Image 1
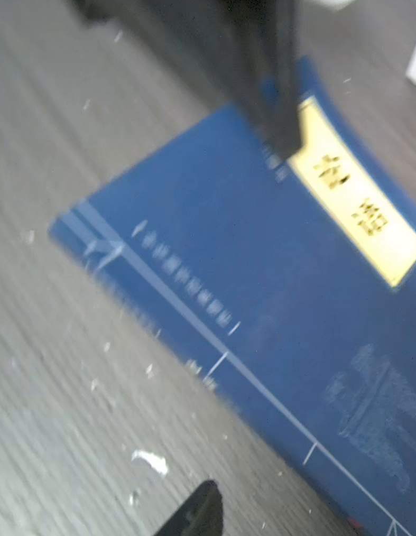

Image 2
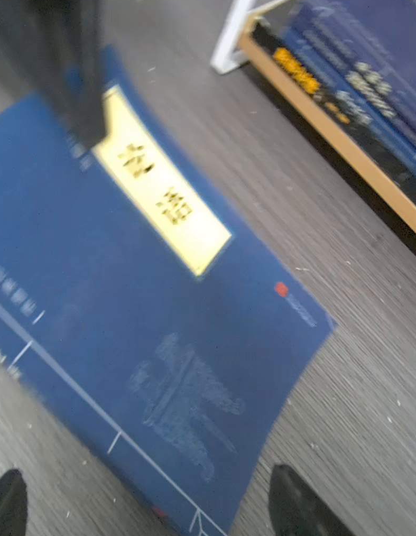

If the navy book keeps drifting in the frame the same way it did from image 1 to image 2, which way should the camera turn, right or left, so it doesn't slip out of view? left
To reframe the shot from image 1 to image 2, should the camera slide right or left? right
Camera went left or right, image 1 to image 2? right
